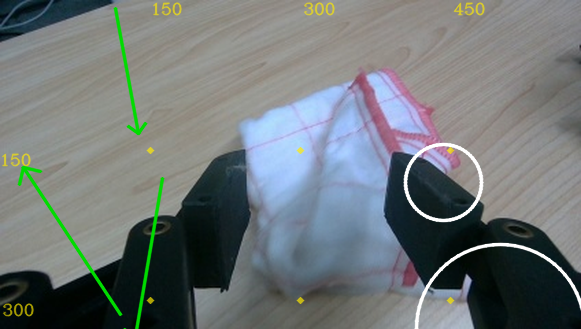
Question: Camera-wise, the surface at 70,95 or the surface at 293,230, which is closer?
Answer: the surface at 293,230

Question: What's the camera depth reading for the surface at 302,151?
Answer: around 19.3 centimeters

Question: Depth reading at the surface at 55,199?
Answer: around 20.6 centimeters

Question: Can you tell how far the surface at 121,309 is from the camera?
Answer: around 4.9 centimeters

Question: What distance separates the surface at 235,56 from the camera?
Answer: around 27.6 centimeters

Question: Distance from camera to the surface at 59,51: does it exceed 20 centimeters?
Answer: yes

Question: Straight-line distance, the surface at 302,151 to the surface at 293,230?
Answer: around 5.4 centimeters

